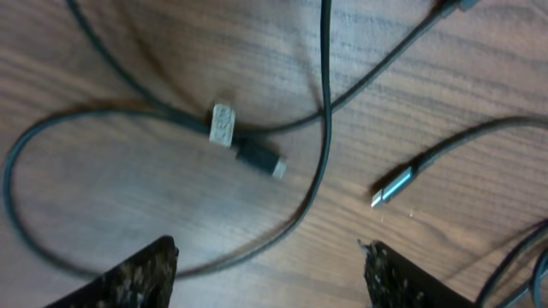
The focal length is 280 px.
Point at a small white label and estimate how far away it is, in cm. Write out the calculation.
Pixel: (223, 120)
Endpoints: (220, 144), (225, 105)
Size in pixels = sqrt((225 - 220)^2 + (144 - 105)^2) = 39 px
Real size: about 1.9 cm
Distance from the camera = focal length * real size / size in pixels = 280 * 1.9 / 39 = 13.6 cm
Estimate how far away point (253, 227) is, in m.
0.17
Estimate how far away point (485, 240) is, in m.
0.19
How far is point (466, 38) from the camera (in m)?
0.14
